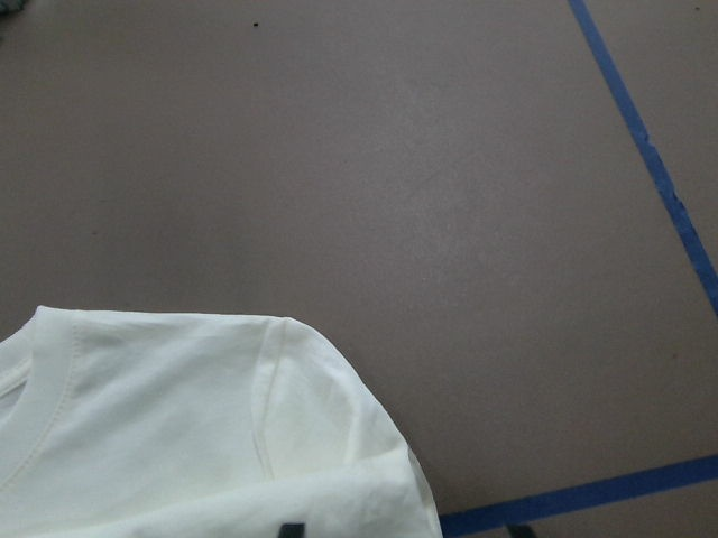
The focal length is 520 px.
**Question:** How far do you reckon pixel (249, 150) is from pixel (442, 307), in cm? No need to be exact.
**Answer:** Approx. 15 cm.

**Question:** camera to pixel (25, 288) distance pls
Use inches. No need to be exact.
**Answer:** Approx. 11 in.

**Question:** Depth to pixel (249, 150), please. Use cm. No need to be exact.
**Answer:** Approx. 32 cm.

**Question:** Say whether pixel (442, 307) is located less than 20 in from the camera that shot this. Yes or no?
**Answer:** Yes.

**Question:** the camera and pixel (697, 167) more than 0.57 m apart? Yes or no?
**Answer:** No.

